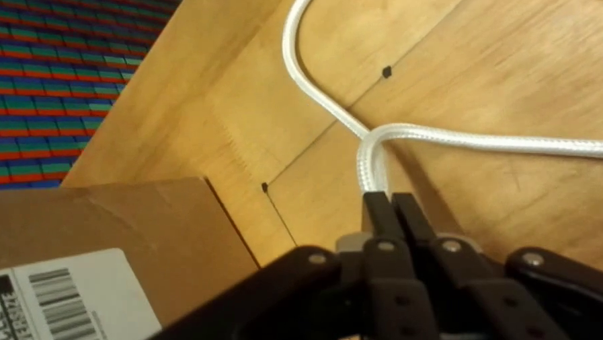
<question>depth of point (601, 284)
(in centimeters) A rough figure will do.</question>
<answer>I'd estimate 11 centimeters.</answer>
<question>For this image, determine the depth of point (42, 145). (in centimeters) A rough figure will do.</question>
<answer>Close to 73 centimeters.</answer>
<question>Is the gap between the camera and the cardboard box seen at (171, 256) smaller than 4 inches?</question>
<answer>No</answer>
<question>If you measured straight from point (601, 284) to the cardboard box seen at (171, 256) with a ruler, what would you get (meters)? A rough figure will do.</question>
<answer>My estimate is 0.20 meters.</answer>
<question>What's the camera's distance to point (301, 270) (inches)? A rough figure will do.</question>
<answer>Its depth is about 5 inches.</answer>
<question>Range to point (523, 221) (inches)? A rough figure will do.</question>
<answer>I'd say 8 inches.</answer>
